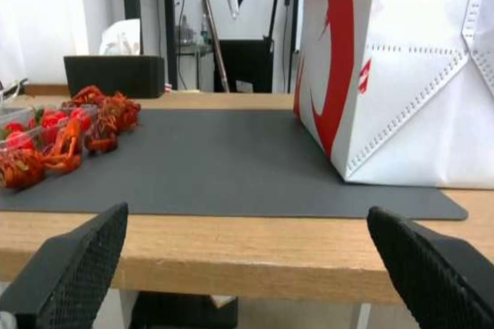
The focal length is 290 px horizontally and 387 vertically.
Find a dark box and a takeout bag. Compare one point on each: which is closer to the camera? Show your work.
Dark box: at (137, 77), depth ≈ 72.0 cm
Takeout bag: at (401, 91), depth ≈ 26.2 cm
Depths: 26.2 < 72.0
Closer: takeout bag
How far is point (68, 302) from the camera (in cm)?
7.7
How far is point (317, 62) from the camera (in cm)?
36.6
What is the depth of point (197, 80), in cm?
185.5
